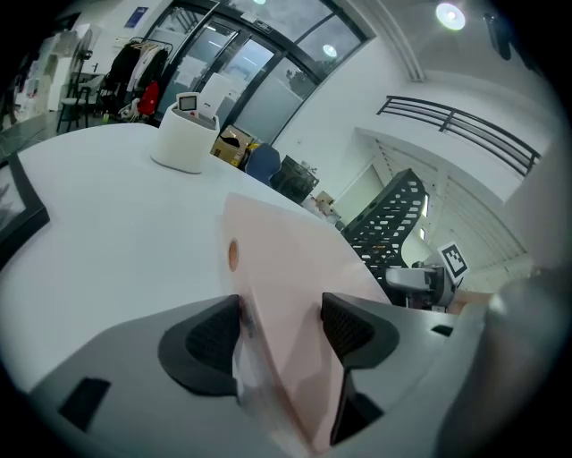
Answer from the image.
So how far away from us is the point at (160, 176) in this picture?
About 15.0 centimeters from the camera.

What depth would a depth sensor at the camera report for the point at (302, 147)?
About 256.2 centimeters.

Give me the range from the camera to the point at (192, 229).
I'd estimate 14.2 centimeters.

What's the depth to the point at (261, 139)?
251.6 centimeters from the camera.

